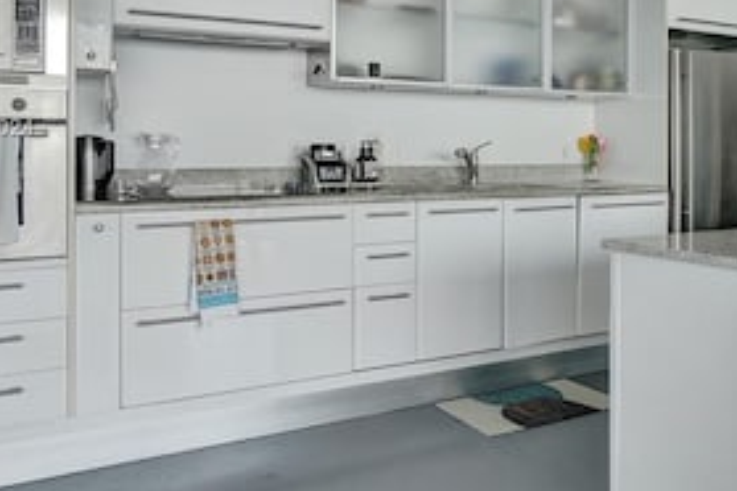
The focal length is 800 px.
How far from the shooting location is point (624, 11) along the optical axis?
4.25 metres

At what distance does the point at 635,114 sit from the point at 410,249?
166 centimetres

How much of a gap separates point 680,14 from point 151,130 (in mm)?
2684

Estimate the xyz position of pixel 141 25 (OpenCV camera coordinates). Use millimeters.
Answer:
(-860, -875, 3301)

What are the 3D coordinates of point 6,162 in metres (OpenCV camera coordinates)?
(-1.16, -0.30, 2.97)

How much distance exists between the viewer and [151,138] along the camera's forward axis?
12.0 ft

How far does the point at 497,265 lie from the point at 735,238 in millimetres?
1574

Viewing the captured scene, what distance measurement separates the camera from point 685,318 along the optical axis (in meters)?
2.03

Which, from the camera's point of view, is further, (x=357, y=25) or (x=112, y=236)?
(x=357, y=25)

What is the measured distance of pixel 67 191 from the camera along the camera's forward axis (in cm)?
304

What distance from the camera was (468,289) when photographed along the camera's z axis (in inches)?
144

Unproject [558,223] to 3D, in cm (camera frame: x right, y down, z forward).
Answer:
(92, -11, 380)

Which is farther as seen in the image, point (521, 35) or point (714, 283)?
point (521, 35)

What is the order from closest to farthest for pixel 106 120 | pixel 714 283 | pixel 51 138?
pixel 714 283 < pixel 51 138 < pixel 106 120

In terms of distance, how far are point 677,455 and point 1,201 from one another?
7.53 ft

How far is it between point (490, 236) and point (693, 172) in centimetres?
129

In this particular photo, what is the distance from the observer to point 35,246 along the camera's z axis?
3038mm

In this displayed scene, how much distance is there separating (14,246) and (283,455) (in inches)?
47.5

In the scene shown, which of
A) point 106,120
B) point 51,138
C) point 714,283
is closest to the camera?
point 714,283

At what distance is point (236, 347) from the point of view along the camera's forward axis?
331 centimetres

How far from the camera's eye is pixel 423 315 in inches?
141

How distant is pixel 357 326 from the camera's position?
11.4 feet

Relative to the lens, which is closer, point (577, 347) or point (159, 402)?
point (159, 402)
